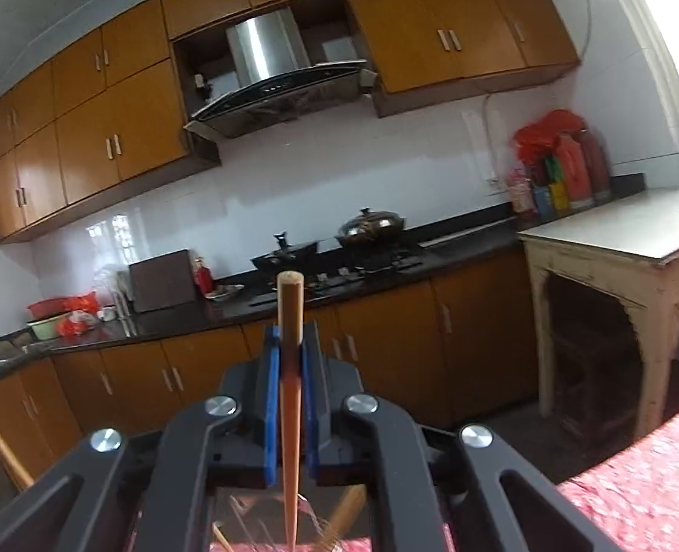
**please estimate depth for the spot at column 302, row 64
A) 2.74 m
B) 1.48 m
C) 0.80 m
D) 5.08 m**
B

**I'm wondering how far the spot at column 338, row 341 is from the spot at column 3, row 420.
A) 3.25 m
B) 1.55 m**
B

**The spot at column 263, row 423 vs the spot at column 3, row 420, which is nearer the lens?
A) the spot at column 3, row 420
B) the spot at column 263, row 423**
B

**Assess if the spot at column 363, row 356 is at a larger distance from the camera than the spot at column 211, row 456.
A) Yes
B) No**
A

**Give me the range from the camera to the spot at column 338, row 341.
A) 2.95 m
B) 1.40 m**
B

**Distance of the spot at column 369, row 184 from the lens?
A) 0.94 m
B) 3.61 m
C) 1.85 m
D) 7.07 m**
C

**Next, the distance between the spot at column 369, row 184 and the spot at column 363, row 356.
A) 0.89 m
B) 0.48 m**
A

